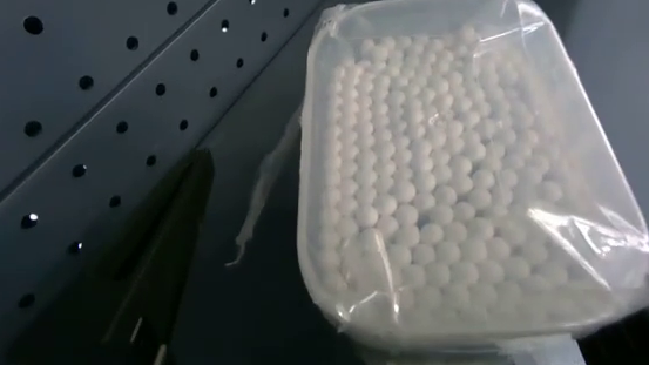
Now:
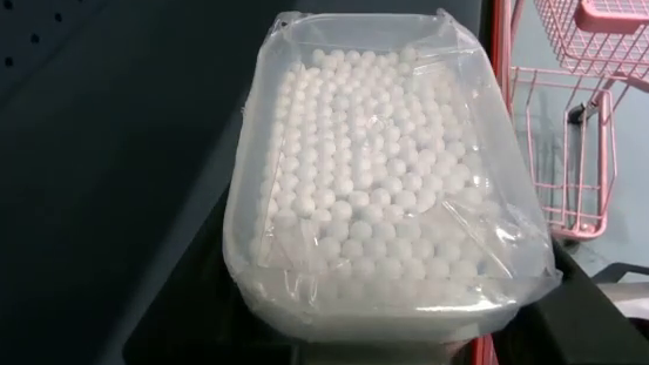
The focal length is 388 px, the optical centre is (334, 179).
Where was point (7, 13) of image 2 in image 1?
[220, 34]
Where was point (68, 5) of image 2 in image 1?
[272, 19]
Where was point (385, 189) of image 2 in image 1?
moved
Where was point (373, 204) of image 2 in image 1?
moved
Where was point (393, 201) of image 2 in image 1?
moved
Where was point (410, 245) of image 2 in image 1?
moved
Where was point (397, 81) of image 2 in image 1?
moved
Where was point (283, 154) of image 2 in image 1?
moved
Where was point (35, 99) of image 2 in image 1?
[231, 137]
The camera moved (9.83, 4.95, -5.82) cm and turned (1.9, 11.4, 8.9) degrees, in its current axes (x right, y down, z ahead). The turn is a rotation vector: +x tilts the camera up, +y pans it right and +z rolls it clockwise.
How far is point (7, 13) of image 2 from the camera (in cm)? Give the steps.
In image 1: (220, 34)
Lens distortion: small
Corrected for the turn = (220, 34) rotated by (-1.9, -11.4, -8.9) degrees = (109, 63)
Disparity in x = 109 - 7 = 102 px
Pixels from centre = 109 - 334 = -225 px
Depth = (focal length × move right - pixels from centre × move ahead) / disparity = (388 × 9.83 - (-225) × (-5.82)) / 102 = (3814.04 - 1309.5) / 102 = 2504.54 / 102 = 24.6 cm
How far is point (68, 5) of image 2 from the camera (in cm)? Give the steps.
In image 1: (272, 19)
Lens distortion: small
Corrected for the turn = (272, 19) rotated by (-1.9, -11.4, -8.9) degrees = (166, 43)
Disparity in x = 166 - 68 = 98 px
Pixels from centre = 166 - 334 = -168 px
Depth = (focal length × move right - pixels from centre × move ahead) / disparity = (388 × 9.83 - (-168) × (-5.82)) / 98 = (3814.04 - 977.76) / 98 = 2836.28 / 98 = 28.9 cm
